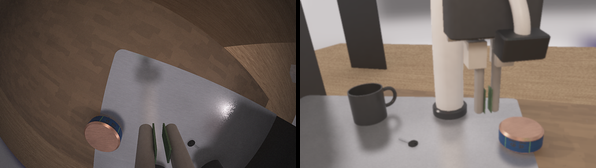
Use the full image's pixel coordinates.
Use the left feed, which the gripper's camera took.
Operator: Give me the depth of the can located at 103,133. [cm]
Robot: Roughly 21.0 cm.
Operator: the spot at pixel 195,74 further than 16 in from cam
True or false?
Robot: False
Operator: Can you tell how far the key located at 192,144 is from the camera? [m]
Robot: It's roughly 0.258 m from the lens.
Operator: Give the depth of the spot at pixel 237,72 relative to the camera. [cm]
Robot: Somewhere near 22.6 cm.
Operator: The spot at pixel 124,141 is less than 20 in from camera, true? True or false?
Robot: True
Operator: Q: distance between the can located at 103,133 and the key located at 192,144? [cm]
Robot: 22.1 cm
